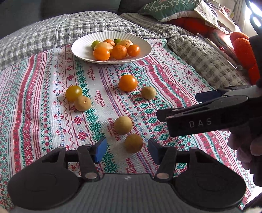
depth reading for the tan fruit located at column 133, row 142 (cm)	15.3
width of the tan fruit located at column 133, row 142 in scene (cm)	2.5
